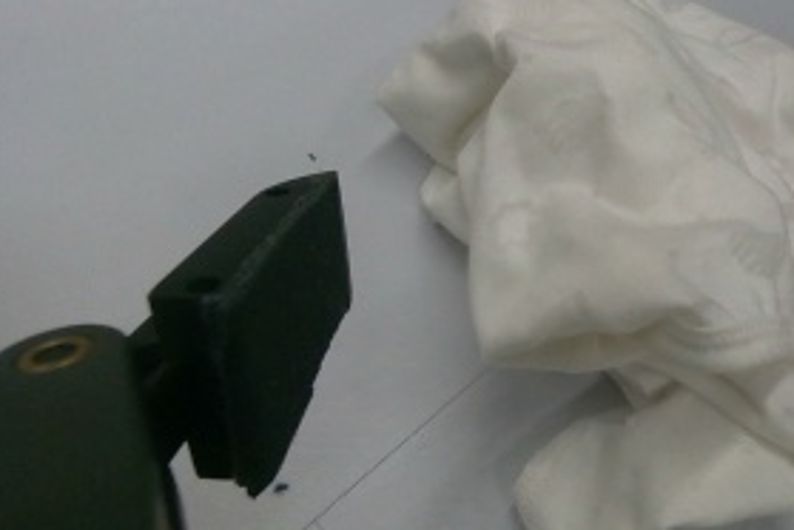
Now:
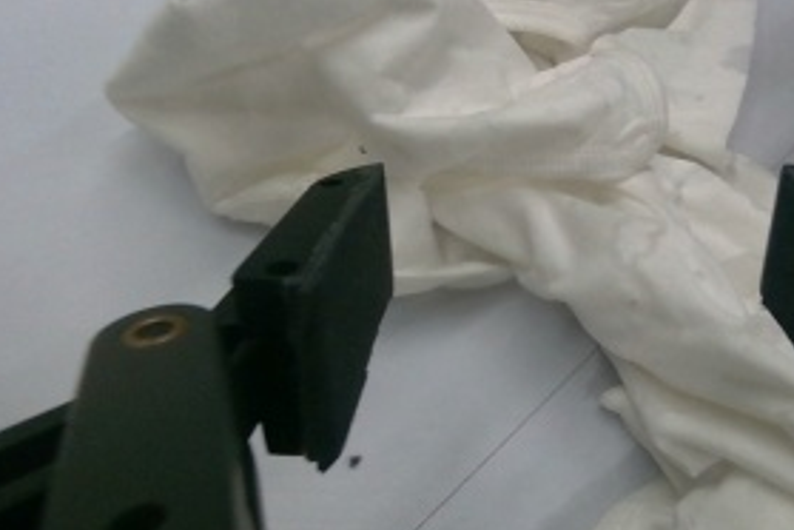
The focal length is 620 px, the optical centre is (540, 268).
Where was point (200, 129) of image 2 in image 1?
moved
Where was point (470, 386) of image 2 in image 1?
[453, 324]
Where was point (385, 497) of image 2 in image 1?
[372, 416]
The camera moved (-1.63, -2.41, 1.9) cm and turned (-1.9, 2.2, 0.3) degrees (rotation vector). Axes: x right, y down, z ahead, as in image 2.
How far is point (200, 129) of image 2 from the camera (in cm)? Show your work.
Match in image 1: it moved, so can't triangulate
Depth ≈ 18.1 cm
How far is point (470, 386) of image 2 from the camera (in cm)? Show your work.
Match in image 1: (453, 324)
Lens distortion: small
Without the rotation = (453, 324) rotated by (1.9, -2.2, -0.3) degrees = (429, 304)
Shift in y = 304 − 386 = -82 px
Pixels from centre = 304 − 268 = 36 px
Depth = (focal length × move down − pixels from centre × move ahead) ÷ shift = (620 × (-2.41) − 36 × 1.9) ÷ (-82) = (-1494.2 − 68.4) ÷ (-82) = -1562.6 ÷ (-82) = 19.1 cm
